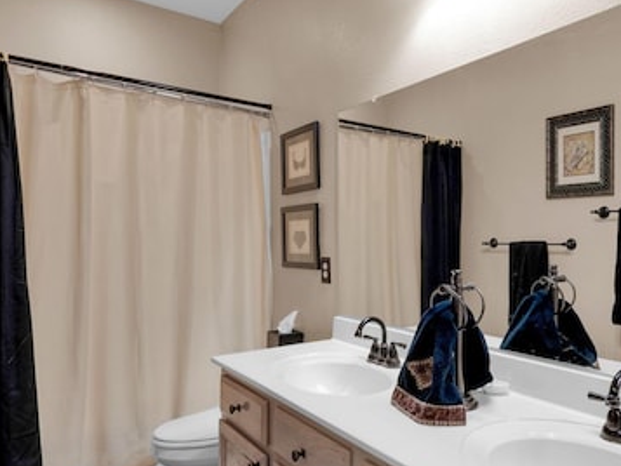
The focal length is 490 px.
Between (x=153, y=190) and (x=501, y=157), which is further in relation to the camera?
(x=153, y=190)

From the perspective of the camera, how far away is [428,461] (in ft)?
2.90

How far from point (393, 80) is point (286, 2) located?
98 cm

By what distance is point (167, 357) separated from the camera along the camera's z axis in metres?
2.50

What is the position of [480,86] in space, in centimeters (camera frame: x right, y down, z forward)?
(52, -44, 141)

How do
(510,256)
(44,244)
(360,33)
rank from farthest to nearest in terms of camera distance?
(44,244), (360,33), (510,256)

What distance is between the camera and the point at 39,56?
2786 mm

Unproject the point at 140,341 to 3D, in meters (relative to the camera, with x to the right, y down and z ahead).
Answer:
(-0.76, 0.51, 2.45)

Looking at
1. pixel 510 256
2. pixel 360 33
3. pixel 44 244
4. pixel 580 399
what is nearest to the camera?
pixel 580 399

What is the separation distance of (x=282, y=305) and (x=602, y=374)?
1.71m

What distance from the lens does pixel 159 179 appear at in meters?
2.51

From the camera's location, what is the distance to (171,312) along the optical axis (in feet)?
8.25

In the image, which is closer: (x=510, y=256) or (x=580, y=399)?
(x=580, y=399)

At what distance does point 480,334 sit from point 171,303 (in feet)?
5.53

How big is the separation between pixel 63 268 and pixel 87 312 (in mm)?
210

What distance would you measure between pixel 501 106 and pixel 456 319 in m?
0.63

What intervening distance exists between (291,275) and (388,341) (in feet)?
2.70

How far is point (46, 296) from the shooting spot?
2.29 m

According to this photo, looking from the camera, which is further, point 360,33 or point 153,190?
point 153,190

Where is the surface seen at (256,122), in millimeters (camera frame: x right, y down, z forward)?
(-255, -571, 2649)

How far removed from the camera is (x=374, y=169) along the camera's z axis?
1.88 metres

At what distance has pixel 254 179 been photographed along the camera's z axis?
265cm

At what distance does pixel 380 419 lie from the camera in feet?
3.64
